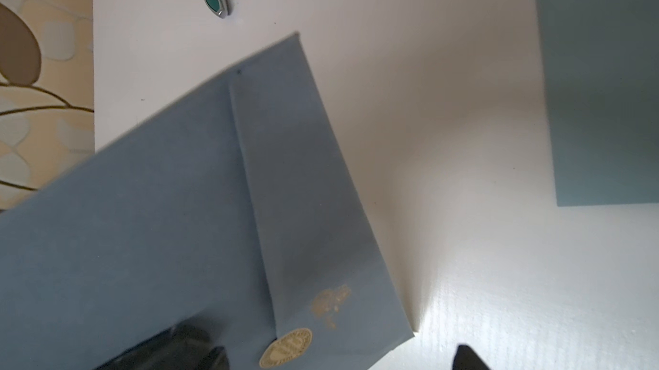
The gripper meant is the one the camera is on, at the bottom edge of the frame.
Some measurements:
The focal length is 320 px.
**Question:** Side of the gold sticker at (286, 348) with respect to the end effector: left or right?
1) right
2) left
**Answer:** 2

